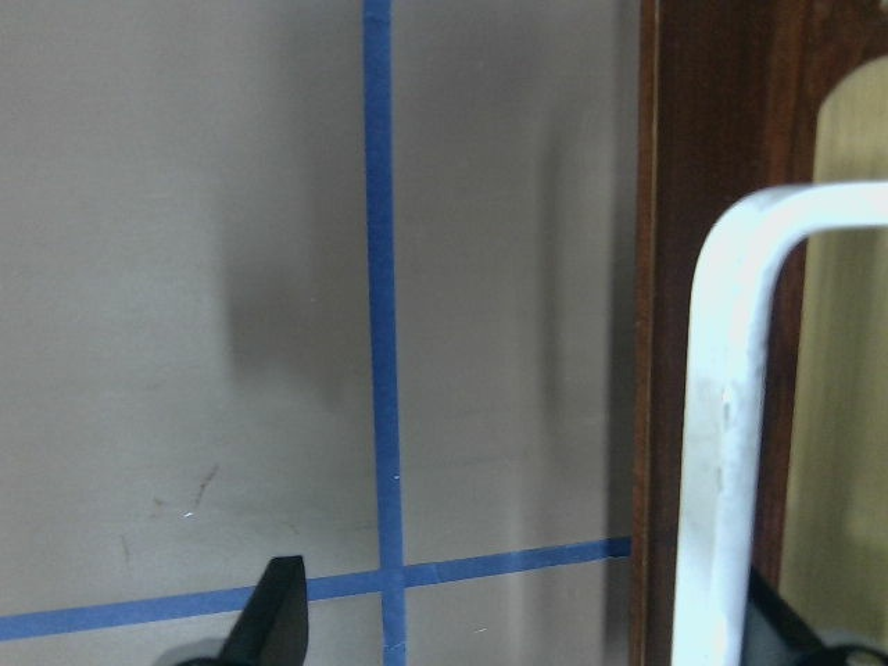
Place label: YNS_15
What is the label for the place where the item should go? YNS_15
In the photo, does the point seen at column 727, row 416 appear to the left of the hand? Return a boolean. False
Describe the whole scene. A pale grey surface is marked with blue lines that cross near the bottom. On the right is a dark brown wooden edge or frame beside a yellowish panel, with a curved white bar in front of it. Black parts, probably the gripper's, poke in at the bottom.
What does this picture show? It shows a close view of a grey surface with crossing blue lines, next to dark brown wood and a curved white bar.
